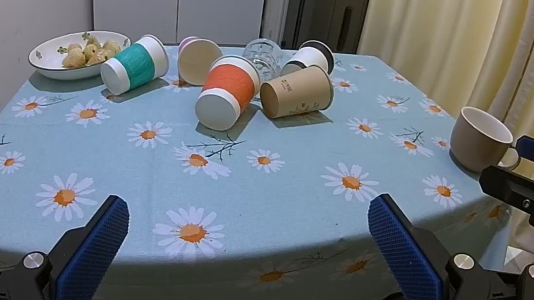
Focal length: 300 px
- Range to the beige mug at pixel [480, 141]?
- 32.7 centimeters
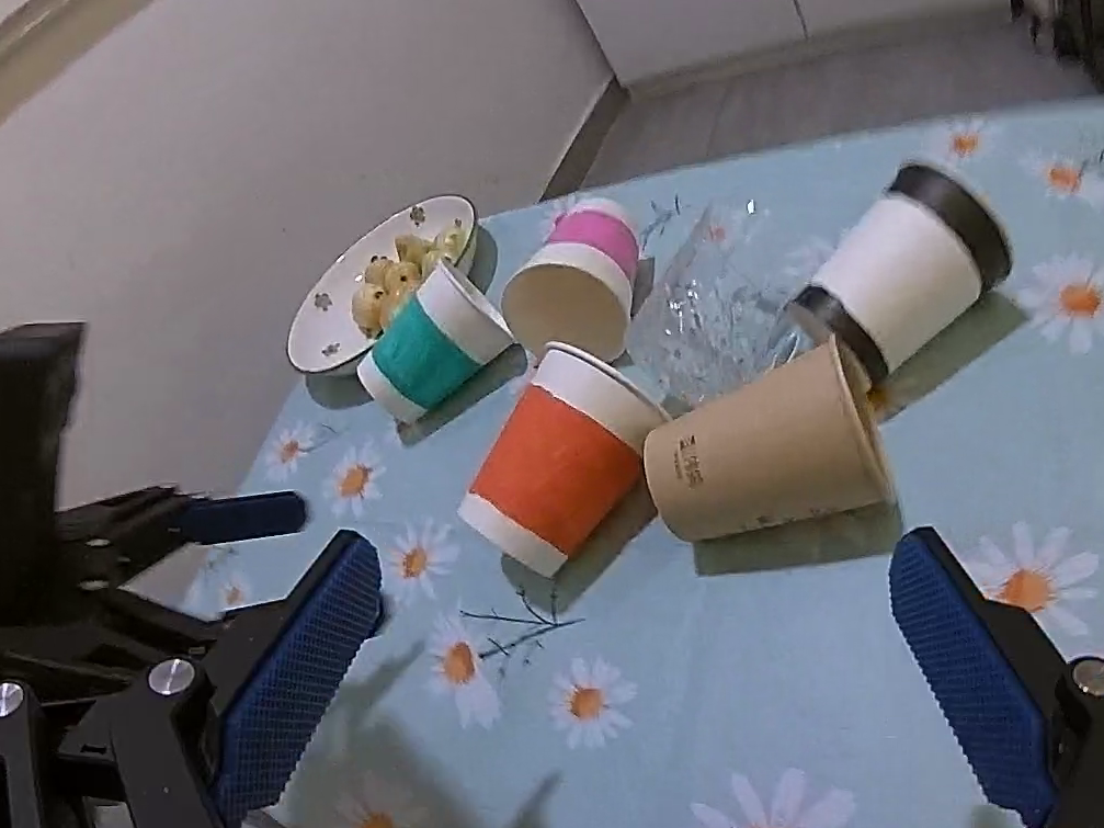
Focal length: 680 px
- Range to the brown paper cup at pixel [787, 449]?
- 23.6 centimeters
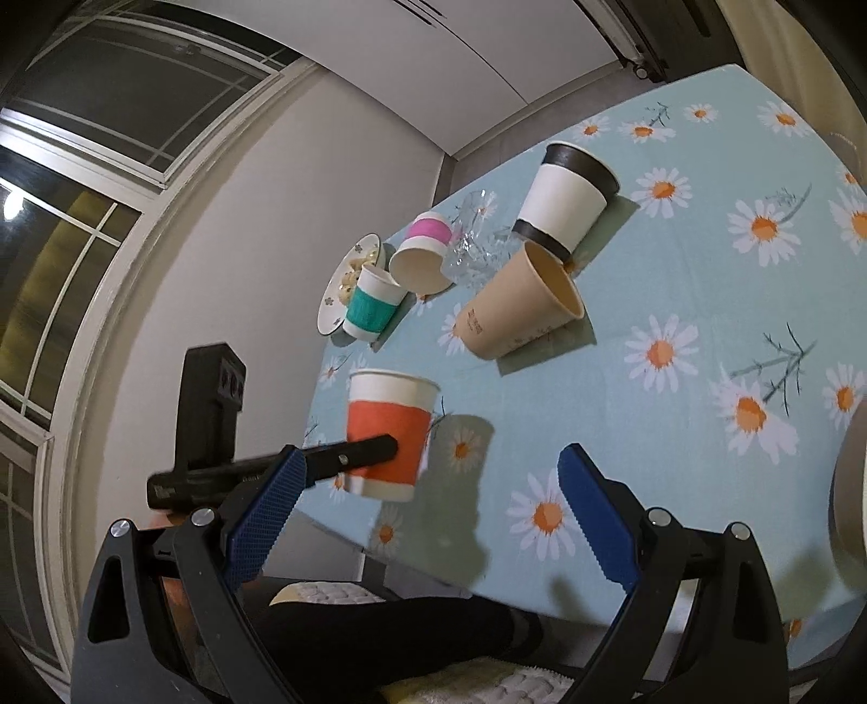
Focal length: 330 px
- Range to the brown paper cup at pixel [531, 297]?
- 21.4 centimeters
